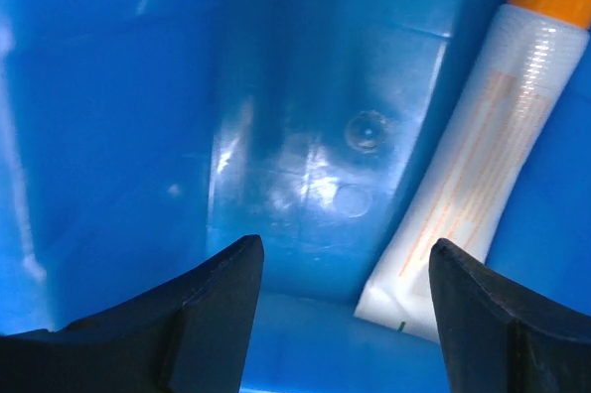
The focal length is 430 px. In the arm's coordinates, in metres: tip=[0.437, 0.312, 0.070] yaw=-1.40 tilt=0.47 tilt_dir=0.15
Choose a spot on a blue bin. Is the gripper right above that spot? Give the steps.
Blue bin: pixel (194, 98)
Spot straight below the gripper: (343, 195)
Offset right in the image ≈ -0.052 m
Offset up in the image ≈ 0.047 m
Image right, in the arm's axes = (cos(yaw), sin(yaw)) = (cos(-1.40), sin(-1.40)) = (0.170, -0.985)
Image up, in the arm's axes = (-sin(yaw), cos(yaw)) = (0.985, 0.170)
Move = offset right × image right + offset up × image up = -0.052 × (0.170, -0.985) + 0.047 × (0.985, 0.170) = (0.037, 0.059) m
New position = tip + move = (0.437, 0.312) + (0.037, 0.059) = (0.474, 0.371) m
Distance to move = √(0.037² + 0.059²) = 0.070 m
Lined up (within 0.02 m)? 0.070 ≥ 0.02, so no
